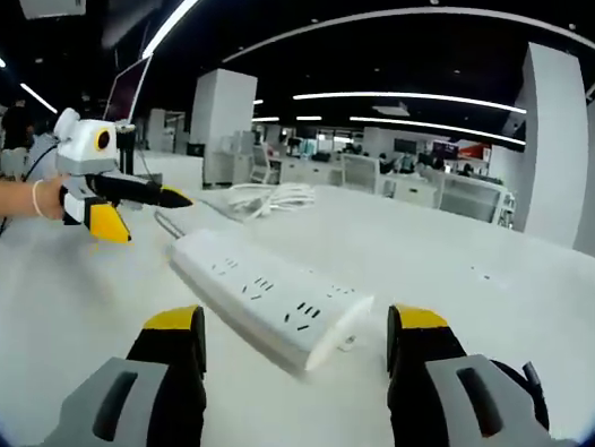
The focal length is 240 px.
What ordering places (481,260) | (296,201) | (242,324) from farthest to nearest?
(296,201), (481,260), (242,324)

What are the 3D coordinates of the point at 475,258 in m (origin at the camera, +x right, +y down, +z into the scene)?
(0.326, 0.071, 0.348)

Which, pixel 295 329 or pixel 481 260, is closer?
pixel 295 329

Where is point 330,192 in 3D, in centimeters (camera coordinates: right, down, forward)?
(12.2, -11.1, 86.6)

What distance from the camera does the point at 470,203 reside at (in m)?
1.172

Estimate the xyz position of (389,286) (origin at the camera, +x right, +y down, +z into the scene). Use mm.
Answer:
(106, 74, 255)

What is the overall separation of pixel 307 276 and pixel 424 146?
5.113 metres

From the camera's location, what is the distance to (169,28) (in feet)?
7.025

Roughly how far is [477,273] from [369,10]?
306.5 cm

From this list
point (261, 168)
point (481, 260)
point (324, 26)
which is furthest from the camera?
point (261, 168)

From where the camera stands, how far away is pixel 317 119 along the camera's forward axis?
15.863 feet

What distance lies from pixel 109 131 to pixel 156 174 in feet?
6.116

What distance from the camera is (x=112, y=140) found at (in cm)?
22.3

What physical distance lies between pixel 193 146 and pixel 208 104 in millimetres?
915

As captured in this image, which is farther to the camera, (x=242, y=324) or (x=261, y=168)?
(x=261, y=168)

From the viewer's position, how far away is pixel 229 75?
4.088 meters

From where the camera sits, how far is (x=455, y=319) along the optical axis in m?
0.188

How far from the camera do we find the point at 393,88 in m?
3.877

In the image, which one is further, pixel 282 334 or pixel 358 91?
pixel 358 91

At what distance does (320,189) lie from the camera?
90.9 centimetres

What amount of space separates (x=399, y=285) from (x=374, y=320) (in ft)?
0.270

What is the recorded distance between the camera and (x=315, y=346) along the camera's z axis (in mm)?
133

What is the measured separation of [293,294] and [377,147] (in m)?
4.993
